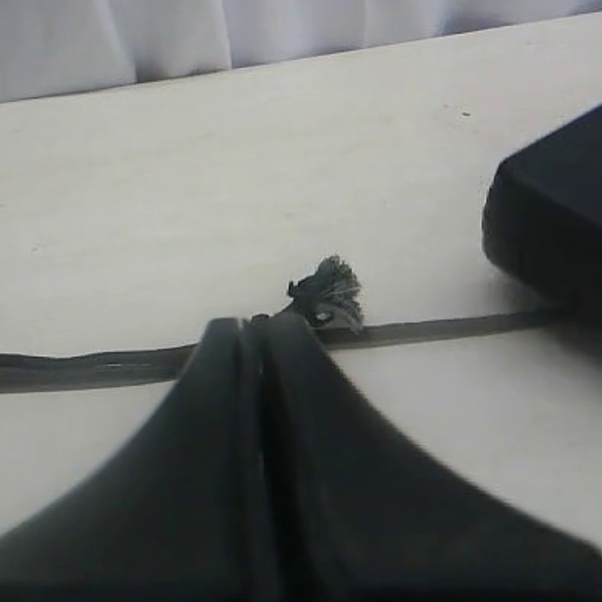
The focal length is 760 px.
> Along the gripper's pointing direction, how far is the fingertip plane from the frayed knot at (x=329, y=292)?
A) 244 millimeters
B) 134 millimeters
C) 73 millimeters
A
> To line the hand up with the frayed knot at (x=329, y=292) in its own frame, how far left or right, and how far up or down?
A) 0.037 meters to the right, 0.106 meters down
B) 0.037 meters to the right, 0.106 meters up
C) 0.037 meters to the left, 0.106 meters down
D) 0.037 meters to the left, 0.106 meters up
A
